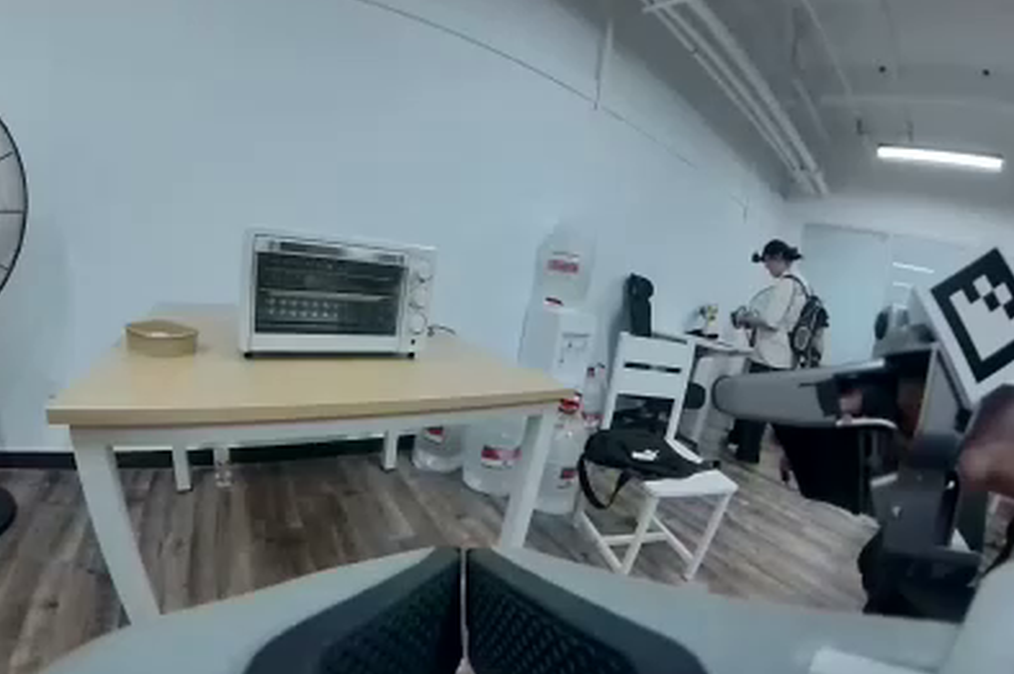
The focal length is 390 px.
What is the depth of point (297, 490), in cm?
159.1
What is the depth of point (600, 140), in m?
2.20
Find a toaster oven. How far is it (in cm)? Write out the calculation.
Location: (335, 294)
Opposite edges: (244, 292), (429, 304)
Apparent size = sqrt((429 - 244)^2 + (304 - 292)^2) = 185 px
True size ≈ 41.0 cm
Depth = focal length * true size / apparent size = 390 * 41.0 / 185 = 86.4 cm
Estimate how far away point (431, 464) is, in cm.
191.9
